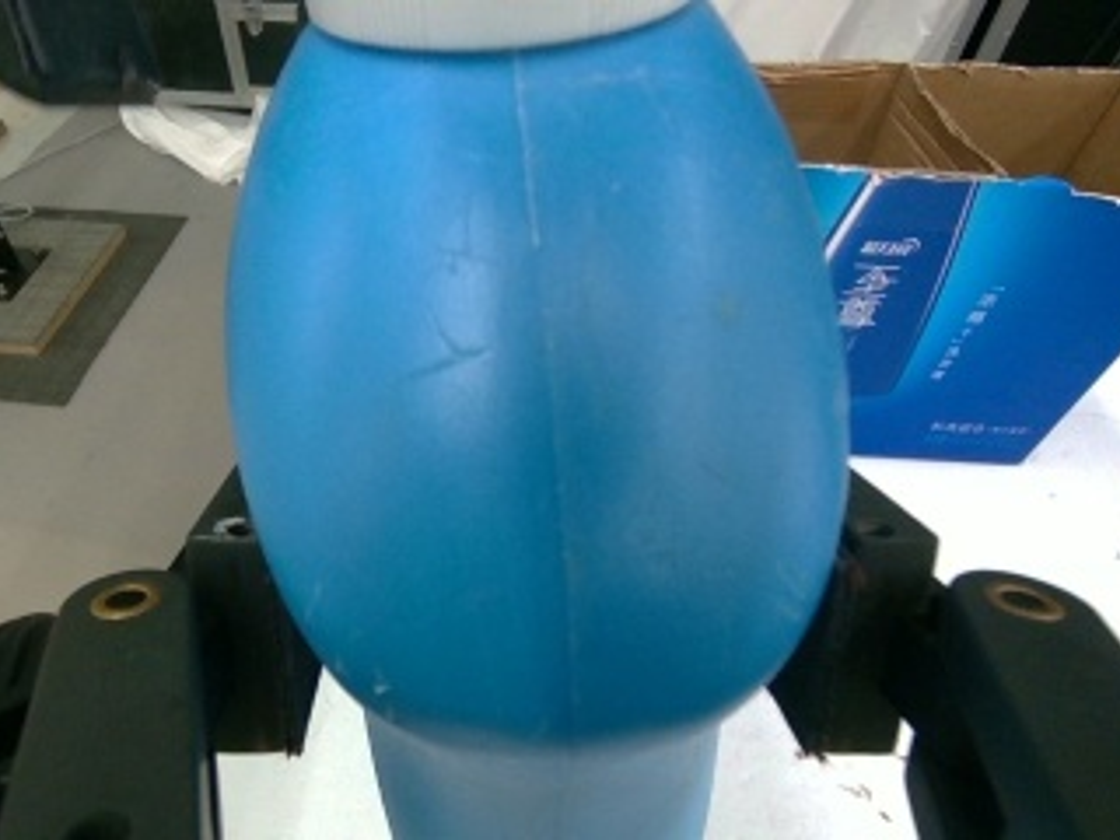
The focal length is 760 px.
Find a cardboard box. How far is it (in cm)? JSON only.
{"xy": [1002, 176], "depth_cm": 28.1}
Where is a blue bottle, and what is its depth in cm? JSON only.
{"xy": [540, 393], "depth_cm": 5.2}
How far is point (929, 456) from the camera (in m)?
0.392
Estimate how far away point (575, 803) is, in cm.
7.3
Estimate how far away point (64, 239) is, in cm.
162.1
